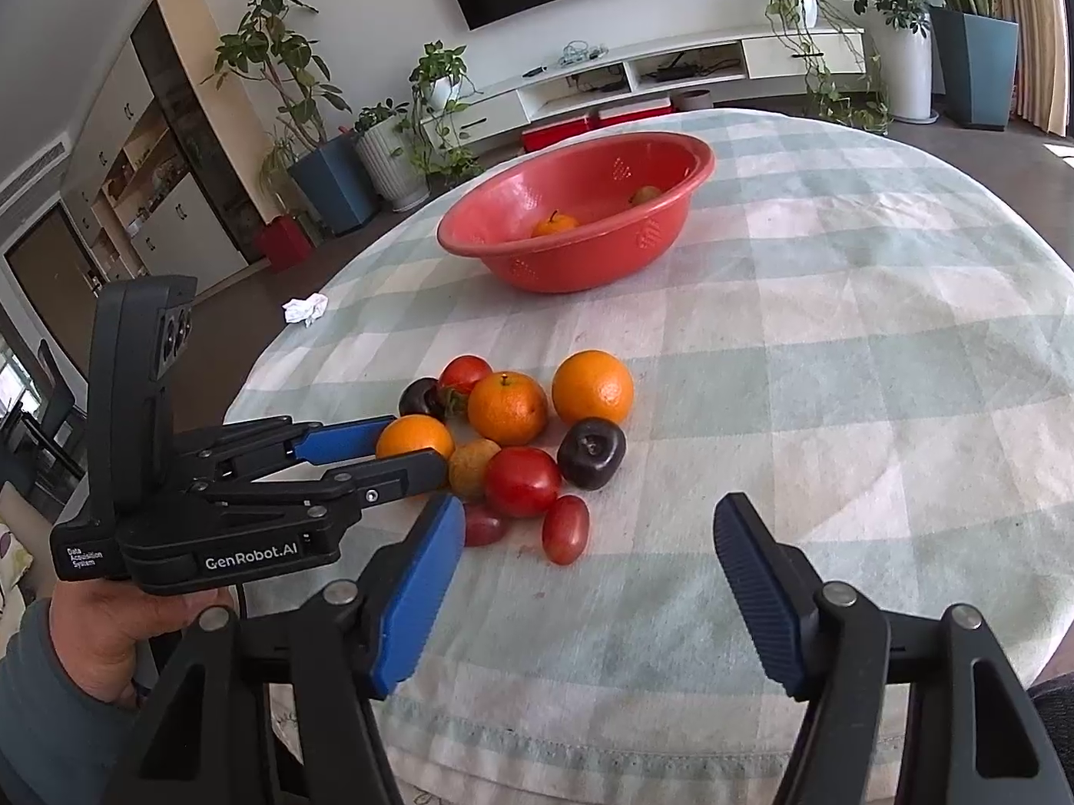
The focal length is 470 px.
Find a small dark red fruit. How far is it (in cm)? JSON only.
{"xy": [565, 531], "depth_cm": 16.8}
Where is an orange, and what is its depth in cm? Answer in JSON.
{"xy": [594, 385], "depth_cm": 19.8}
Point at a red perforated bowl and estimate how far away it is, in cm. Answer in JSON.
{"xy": [585, 180], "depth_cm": 37.6}
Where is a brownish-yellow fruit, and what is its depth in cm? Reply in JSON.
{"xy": [466, 468], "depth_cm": 19.6}
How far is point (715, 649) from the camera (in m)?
0.130
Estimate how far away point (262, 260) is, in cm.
274.5
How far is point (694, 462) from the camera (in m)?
0.188
